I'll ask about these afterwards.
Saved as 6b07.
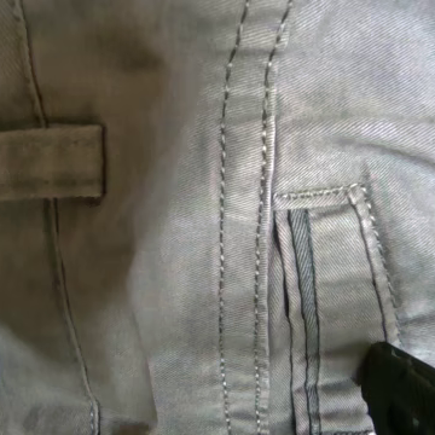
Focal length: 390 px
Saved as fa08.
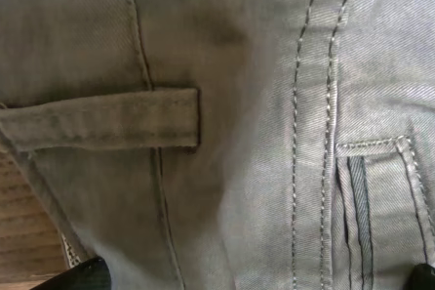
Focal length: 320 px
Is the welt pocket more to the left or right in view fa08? Left
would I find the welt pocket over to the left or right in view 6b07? Left
